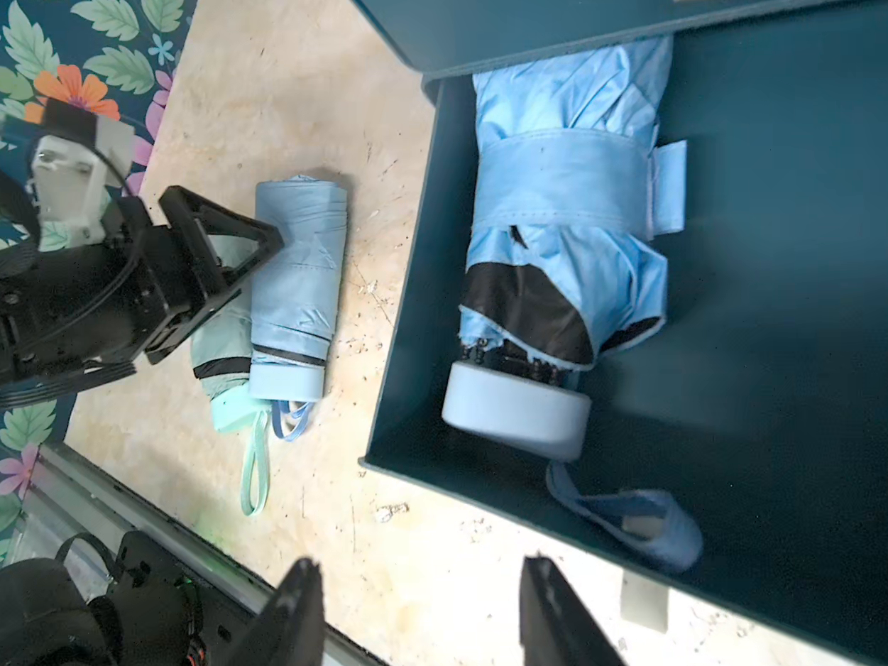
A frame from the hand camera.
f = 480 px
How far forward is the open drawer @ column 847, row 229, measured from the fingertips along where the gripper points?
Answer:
7.6 cm
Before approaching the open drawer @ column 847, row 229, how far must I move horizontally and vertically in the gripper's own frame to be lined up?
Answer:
Right by 13.1 cm / up by 4.5 cm
